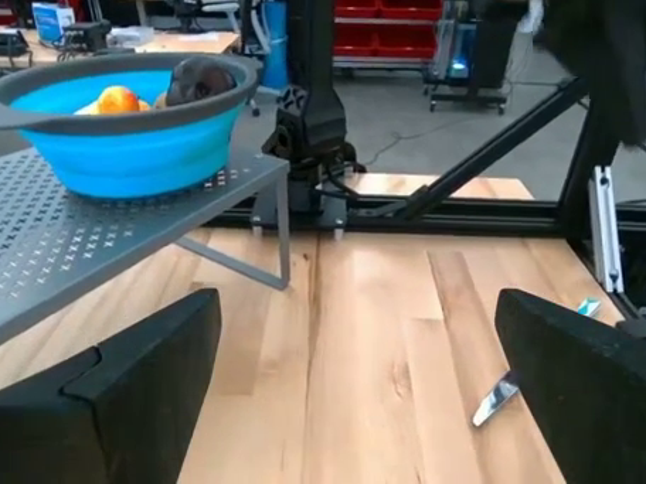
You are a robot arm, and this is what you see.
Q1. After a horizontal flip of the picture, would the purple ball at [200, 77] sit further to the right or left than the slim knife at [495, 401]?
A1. Right

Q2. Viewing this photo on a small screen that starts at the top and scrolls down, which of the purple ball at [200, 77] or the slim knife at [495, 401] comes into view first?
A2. The purple ball

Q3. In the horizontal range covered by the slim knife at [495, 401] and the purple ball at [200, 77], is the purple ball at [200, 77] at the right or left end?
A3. Left

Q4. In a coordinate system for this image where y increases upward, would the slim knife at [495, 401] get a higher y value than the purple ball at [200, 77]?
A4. No

